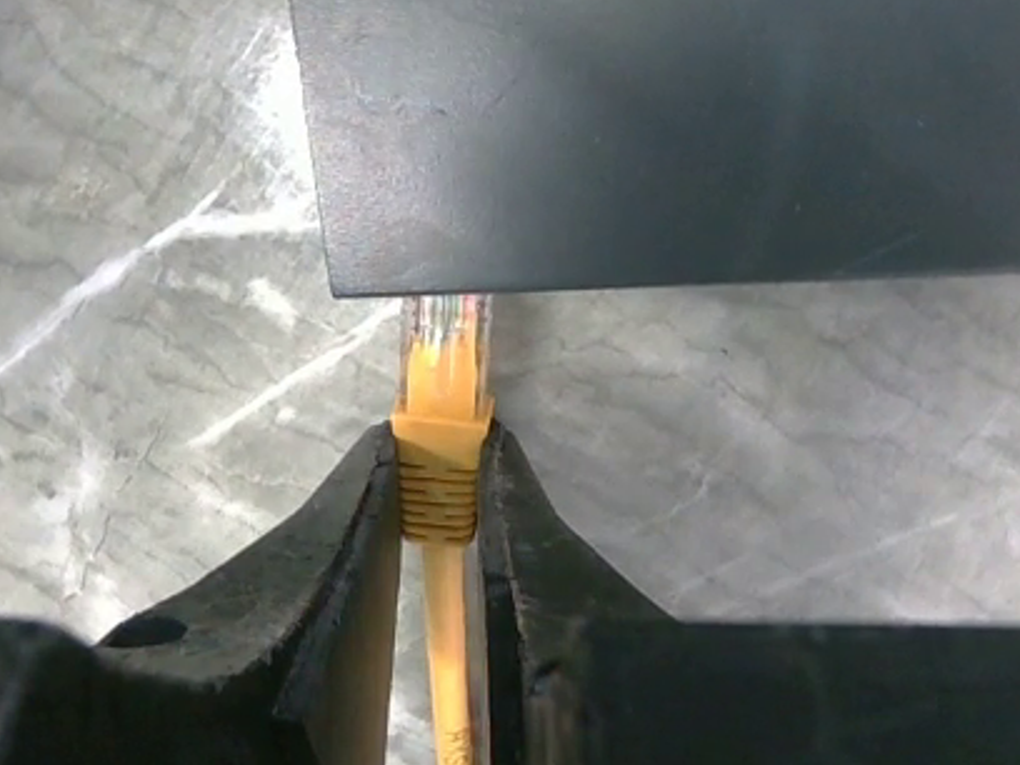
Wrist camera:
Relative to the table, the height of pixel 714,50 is 0.03 m.
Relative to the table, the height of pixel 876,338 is 0.00 m.
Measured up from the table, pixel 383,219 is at 0.03 m.
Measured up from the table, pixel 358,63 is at 0.03 m.
